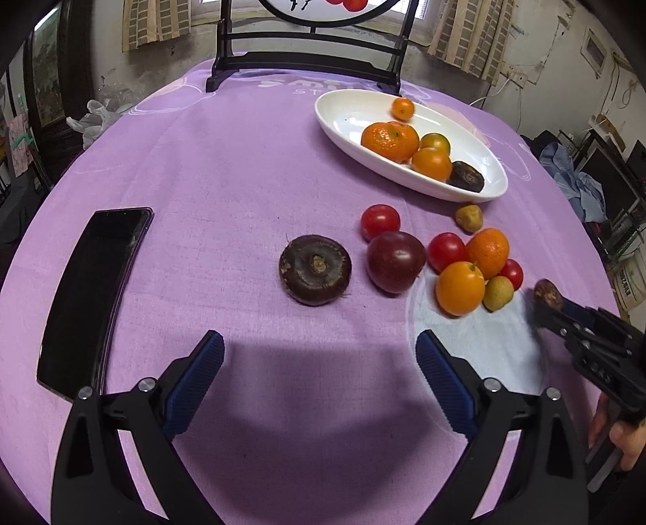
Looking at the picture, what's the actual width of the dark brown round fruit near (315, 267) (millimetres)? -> 42 millimetres
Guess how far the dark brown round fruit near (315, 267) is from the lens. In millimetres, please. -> 142 millimetres
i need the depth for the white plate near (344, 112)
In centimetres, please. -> 28.9 centimetres
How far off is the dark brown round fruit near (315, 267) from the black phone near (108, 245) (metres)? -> 0.160 metres
